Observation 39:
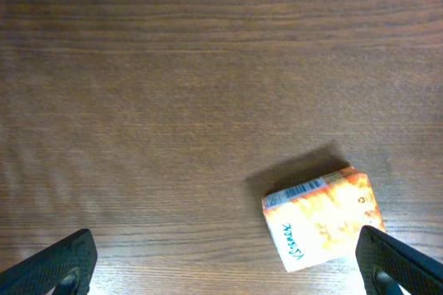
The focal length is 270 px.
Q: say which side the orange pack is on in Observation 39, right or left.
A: Right
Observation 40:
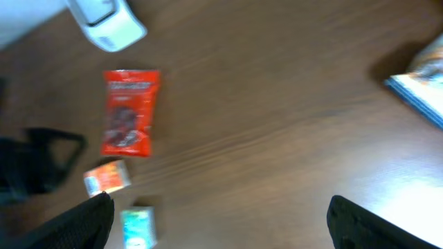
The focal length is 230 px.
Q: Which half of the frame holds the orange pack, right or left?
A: Left
